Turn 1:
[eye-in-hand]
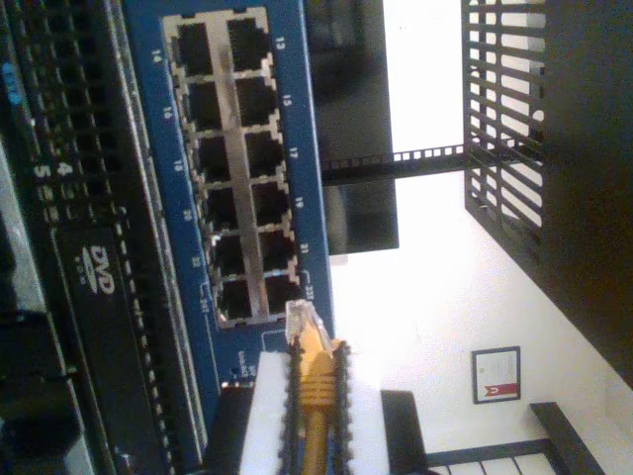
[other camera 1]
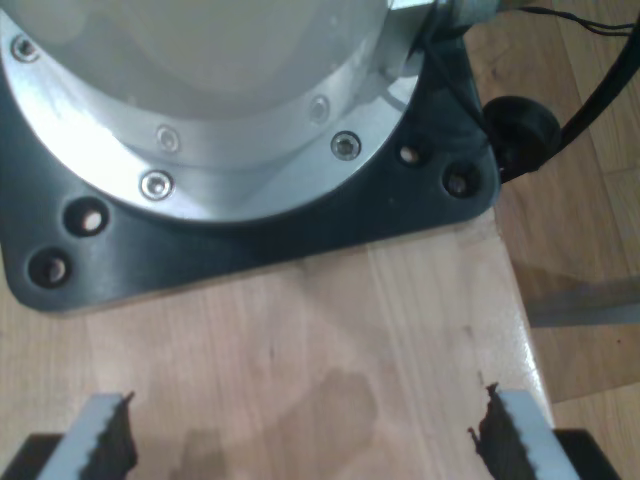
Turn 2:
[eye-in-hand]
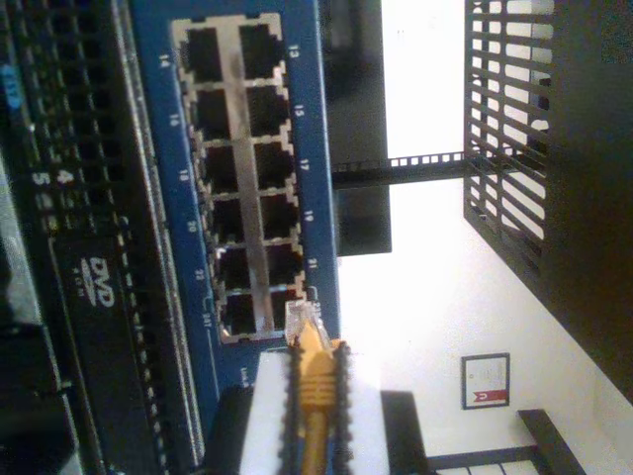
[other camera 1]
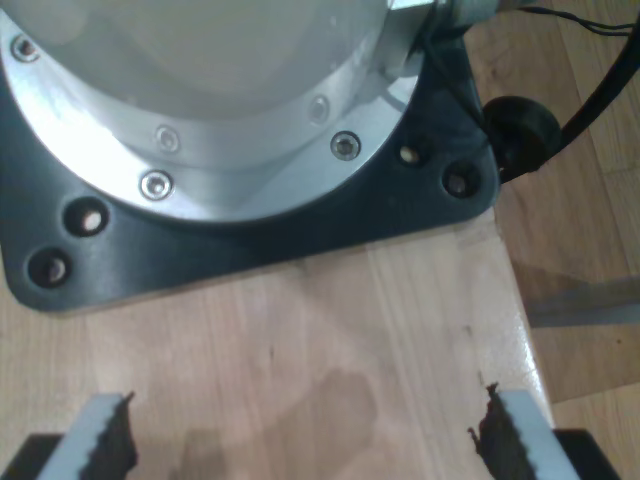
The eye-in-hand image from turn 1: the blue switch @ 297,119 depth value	16.4 cm.
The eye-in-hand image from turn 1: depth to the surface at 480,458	441.8 cm.
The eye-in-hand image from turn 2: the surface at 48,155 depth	14.4 cm.
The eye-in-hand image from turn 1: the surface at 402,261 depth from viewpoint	390.8 cm.
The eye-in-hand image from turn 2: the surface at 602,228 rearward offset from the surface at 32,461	16.5 cm.
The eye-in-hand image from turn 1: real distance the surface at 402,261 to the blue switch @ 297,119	378.4 cm.
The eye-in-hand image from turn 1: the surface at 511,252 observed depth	50.2 cm.
